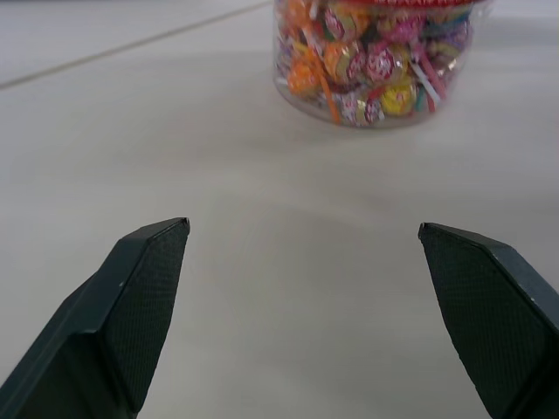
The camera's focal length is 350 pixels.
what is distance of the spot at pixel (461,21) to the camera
19.5 centimetres

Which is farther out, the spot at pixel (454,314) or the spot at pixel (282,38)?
the spot at pixel (282,38)

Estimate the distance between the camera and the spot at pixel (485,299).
7.1 centimetres

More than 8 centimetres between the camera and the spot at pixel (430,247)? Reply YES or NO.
YES

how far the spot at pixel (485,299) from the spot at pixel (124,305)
7.1 centimetres

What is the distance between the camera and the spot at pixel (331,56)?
20.9 centimetres

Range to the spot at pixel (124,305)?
6.2 centimetres

